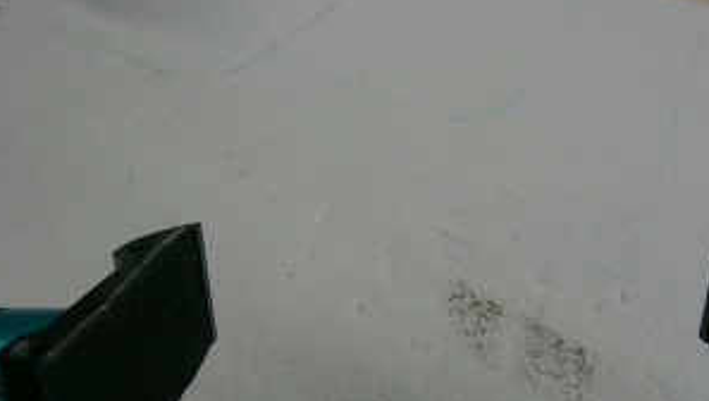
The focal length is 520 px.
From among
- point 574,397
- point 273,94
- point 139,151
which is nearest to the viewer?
point 574,397

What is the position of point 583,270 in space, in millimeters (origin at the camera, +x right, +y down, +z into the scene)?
(80, 25, 173)

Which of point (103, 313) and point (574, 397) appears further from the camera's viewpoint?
point (574, 397)

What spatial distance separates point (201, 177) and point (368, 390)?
11.4 centimetres

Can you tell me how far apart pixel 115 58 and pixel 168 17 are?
48 mm

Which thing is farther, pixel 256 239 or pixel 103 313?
pixel 256 239

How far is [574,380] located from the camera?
14.5 cm

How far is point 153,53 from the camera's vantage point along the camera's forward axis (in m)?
0.29

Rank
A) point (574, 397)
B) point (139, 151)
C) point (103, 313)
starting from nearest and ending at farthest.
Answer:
point (103, 313)
point (574, 397)
point (139, 151)

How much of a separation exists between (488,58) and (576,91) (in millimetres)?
51

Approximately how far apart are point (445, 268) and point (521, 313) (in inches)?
1.18

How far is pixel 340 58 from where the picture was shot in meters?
0.28

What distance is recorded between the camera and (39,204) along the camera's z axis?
8.17 inches

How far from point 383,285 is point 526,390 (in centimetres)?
5.6

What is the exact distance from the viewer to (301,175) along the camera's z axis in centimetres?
21.4

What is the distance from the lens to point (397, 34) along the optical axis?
29.8 centimetres

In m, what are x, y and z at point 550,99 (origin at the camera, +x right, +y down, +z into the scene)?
(0.096, -0.050, 0.248)

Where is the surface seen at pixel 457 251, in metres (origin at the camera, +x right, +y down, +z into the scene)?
(0.037, 0.018, 0.182)

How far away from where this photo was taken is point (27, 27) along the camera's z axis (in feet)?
1.02

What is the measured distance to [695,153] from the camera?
216 millimetres

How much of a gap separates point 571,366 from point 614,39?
217 millimetres

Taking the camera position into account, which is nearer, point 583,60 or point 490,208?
point 490,208

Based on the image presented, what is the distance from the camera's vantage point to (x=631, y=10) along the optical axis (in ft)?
1.03
